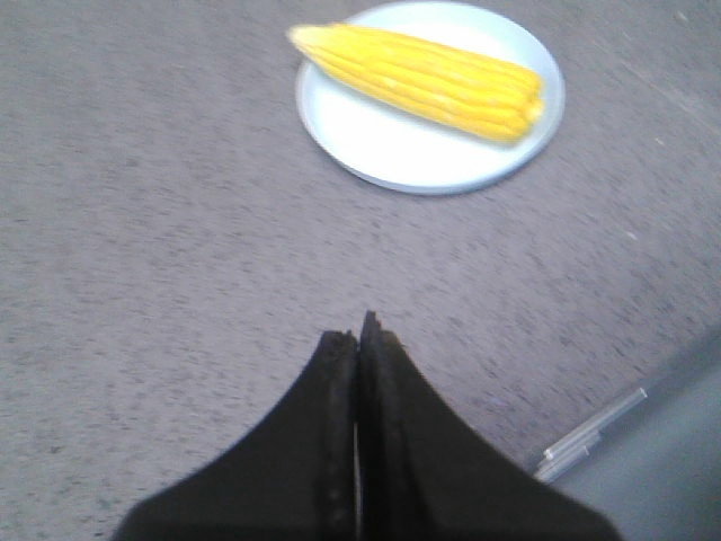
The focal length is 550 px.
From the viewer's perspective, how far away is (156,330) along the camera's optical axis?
0.323m

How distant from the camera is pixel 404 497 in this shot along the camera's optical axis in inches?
2.70

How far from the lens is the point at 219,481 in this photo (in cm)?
6.4

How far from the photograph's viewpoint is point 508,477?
2.68 inches

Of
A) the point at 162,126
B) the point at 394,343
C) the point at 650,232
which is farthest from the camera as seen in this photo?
the point at 162,126

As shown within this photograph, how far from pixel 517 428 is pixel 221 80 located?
1.098ft

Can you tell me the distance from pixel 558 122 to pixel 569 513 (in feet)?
1.215

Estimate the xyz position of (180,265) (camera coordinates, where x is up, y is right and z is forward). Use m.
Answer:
(-0.012, -0.113, 0.347)

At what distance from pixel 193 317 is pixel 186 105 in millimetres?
185

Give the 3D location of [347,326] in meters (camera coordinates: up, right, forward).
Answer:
(-0.046, -0.008, 0.317)

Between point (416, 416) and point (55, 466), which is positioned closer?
point (416, 416)

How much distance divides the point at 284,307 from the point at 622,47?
32.8 centimetres

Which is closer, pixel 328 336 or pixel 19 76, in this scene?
pixel 328 336

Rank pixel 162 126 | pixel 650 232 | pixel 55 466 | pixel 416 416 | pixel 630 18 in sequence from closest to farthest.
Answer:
1. pixel 416 416
2. pixel 55 466
3. pixel 650 232
4. pixel 162 126
5. pixel 630 18

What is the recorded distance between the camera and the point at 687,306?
1.019 feet

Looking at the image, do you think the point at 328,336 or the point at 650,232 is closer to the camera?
the point at 328,336

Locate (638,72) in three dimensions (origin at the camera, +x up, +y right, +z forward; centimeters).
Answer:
(12.9, 20.6, 41.5)

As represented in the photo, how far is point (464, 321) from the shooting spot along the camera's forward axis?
0.314m

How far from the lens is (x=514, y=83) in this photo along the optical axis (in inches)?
13.76

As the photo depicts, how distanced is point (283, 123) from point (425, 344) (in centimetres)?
20.1

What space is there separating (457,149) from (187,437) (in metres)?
0.245

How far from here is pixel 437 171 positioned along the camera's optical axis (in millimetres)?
368

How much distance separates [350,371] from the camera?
0.105m
